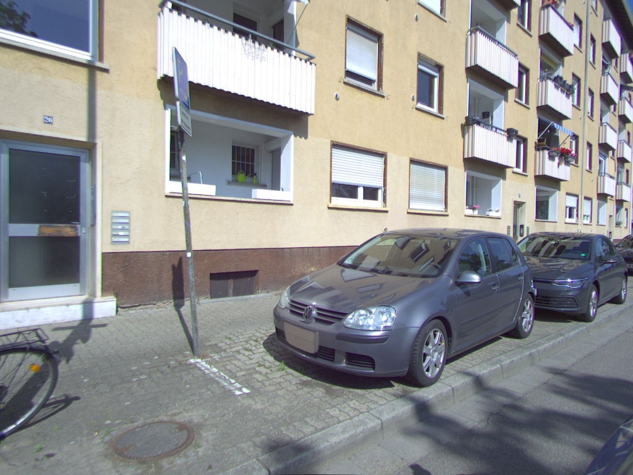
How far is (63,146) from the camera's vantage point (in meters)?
5.62

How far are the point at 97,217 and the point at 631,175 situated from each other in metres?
36.7

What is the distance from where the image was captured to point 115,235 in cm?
611

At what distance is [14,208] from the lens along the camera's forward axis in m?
6.52

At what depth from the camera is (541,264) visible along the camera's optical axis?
673 centimetres

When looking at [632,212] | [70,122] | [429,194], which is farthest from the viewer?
[632,212]

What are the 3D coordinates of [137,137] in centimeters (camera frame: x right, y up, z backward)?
(-276, 148, -601)

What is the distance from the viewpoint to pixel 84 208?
5.84 metres

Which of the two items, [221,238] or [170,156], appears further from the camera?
[221,238]

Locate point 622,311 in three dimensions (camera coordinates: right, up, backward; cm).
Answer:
(593, -138, -763)

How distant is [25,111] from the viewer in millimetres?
5118

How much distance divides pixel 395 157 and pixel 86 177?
701 cm

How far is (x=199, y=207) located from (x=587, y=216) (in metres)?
21.5

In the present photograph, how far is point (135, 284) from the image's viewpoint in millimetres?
6060

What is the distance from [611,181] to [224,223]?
2435 centimetres

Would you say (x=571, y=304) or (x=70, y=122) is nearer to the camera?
(x=70, y=122)

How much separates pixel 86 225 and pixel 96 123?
1.48 metres

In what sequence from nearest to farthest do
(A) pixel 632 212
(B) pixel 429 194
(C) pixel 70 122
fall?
(C) pixel 70 122 → (B) pixel 429 194 → (A) pixel 632 212

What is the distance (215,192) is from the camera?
22.6 ft

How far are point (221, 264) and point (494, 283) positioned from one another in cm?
450

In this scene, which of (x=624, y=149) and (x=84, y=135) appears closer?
(x=84, y=135)

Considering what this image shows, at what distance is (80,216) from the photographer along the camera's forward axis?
5.89 meters

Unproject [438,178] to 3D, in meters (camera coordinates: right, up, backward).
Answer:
(3.61, 1.69, -11.60)
